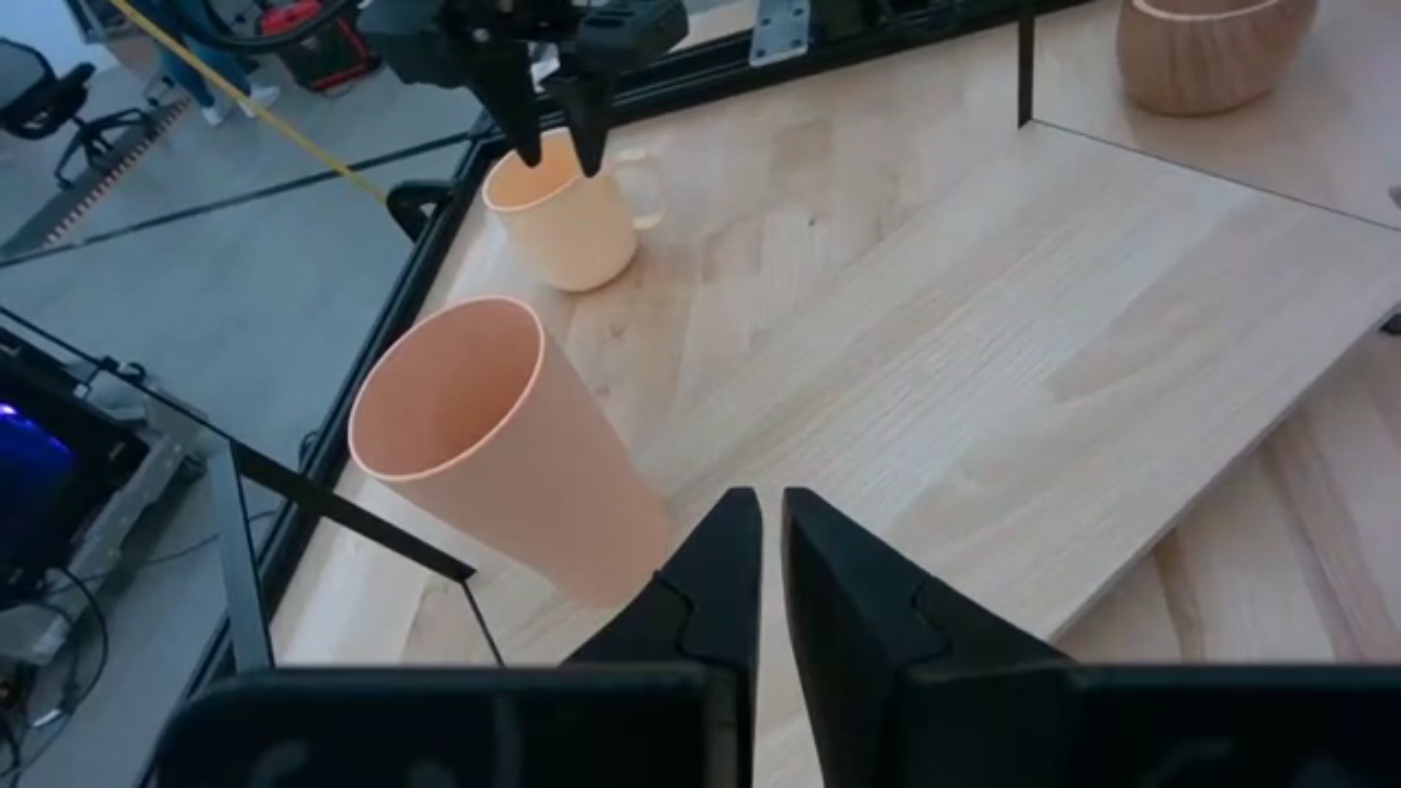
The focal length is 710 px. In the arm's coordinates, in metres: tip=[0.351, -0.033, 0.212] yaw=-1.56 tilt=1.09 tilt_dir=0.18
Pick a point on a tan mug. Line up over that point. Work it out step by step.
Tan mug: pixel (565, 217)
Spot straight below the gripper: (900, 784)
Gap right in the picture ≈ -0.151 m
Gap up in the picture ≈ 0.341 m
Picture right, in the arm's axes = (cos(yaw), sin(yaw)) = (cos(-1.56), sin(-1.56)) = (0.011, -1.000)
Picture up, in the arm's axes = (-sin(yaw), cos(yaw)) = (1.000, 0.011)
Move = gap right × picture right + gap up × picture up = -0.151 × (0.011, -1.000) + 0.341 × (1.000, 0.011) = (0.339, 0.155) m
Goal = tip + move = (0.351, -0.033) + (0.339, 0.155) = (0.690, 0.122) m
Distance to move = √(0.339² + 0.155²) = 0.373 m
Lined up before the move (within 0.02 m)? 0.373 ≥ 0.02, so no
